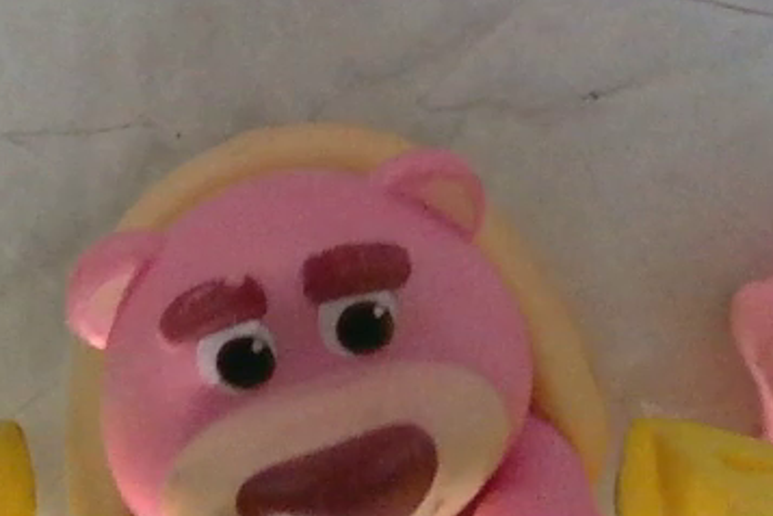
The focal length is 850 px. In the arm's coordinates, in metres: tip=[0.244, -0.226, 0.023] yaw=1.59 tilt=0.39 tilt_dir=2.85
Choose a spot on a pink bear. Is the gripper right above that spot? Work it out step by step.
Pink bear: at (341, 475)
Where the gripper would land: (324, 465)
Offset right in the image ≈ -0.003 m
Offset up in the image ≈ 0.013 m
Image right, in the arm's axes = (cos(yaw), sin(yaw)) = (cos(1.59), sin(1.59)) = (-0.019, 1.000)
Image up, in the arm's axes = (-sin(yaw), cos(yaw)) = (-1.000, -0.019)
Move = offset right × image right + offset up × image up = -0.003 × (-0.019, 1.000) + 0.013 × (-1.000, -0.019) = (-0.013, -0.003) m
New position = tip + move = (0.244, -0.226) + (-0.013, -0.003) = (0.231, -0.229) m
Distance to move = √((-0.013)² + (-0.003)²) = 0.013 m
Lined up (within 0.02 m)? 0.013 < 0.02, so yes
